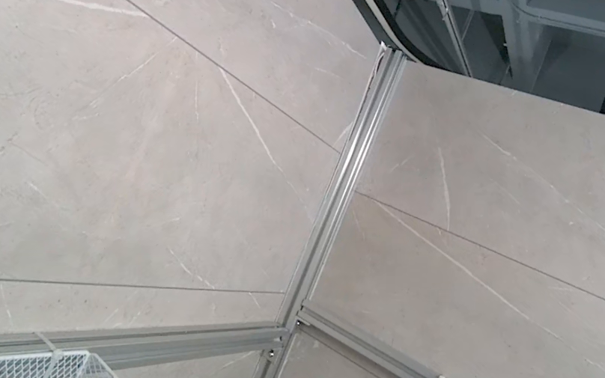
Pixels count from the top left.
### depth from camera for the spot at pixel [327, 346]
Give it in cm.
88.1

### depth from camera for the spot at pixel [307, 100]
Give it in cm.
75.0

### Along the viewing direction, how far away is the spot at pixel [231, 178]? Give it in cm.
66.5

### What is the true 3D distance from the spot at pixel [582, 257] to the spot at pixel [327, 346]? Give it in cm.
43.1

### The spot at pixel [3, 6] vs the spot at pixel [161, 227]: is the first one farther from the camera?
No

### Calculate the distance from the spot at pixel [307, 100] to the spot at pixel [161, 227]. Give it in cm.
28.5

